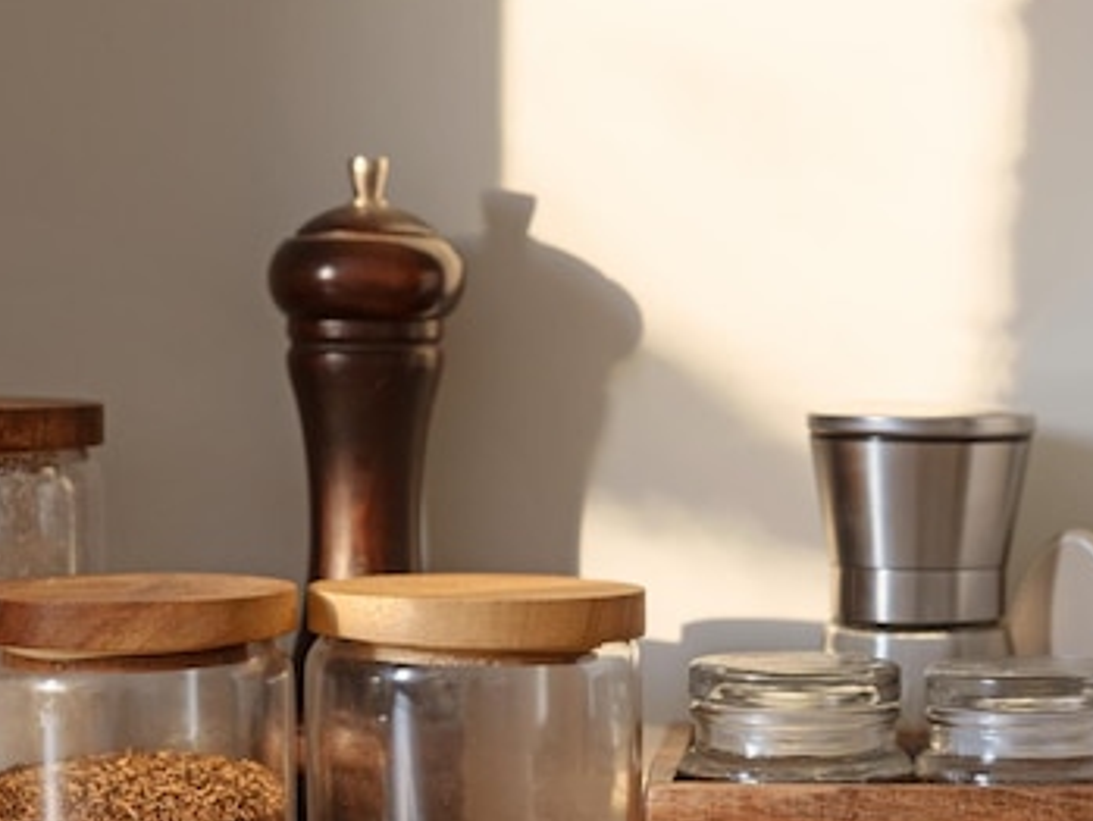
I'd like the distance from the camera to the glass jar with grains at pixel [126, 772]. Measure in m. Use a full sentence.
From where the picture was taken, the glass jar with grains at pixel [126, 772] is about 1.28 m away.
